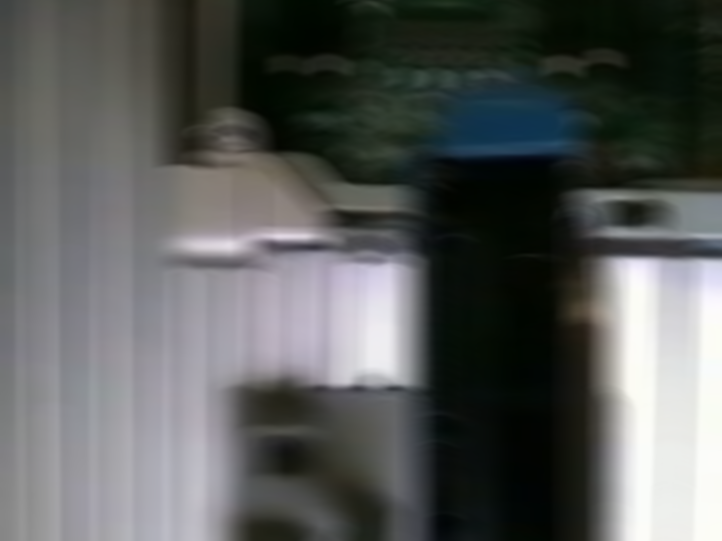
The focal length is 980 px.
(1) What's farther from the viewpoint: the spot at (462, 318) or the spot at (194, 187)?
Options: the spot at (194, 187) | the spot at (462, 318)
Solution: the spot at (194, 187)
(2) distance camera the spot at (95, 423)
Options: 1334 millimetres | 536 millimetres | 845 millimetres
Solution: 536 millimetres
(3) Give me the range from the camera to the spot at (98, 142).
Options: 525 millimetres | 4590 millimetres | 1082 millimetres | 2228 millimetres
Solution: 525 millimetres
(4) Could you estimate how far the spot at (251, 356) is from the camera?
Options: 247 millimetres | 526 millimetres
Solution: 526 millimetres
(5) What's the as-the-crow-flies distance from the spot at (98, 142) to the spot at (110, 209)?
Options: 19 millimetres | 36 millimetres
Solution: 36 millimetres
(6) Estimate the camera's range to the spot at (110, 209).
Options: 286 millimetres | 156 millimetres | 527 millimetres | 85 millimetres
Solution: 527 millimetres
